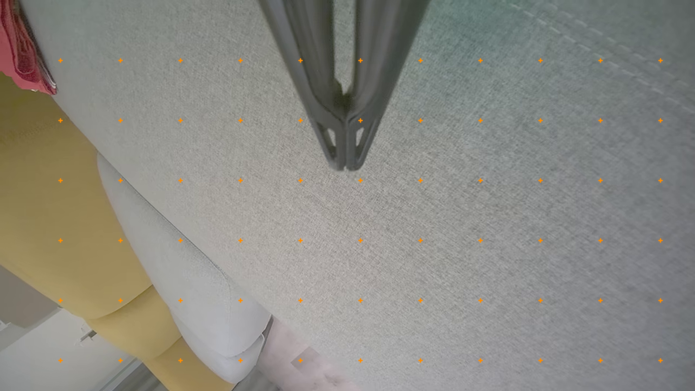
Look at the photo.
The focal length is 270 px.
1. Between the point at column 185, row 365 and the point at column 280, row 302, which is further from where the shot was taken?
point at column 185, row 365
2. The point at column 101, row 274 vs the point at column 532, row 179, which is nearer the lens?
point at column 532, row 179
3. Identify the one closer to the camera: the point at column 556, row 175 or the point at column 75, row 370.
point at column 556, row 175
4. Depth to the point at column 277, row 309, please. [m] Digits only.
0.347
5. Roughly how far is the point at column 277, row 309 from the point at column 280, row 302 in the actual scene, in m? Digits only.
0.036
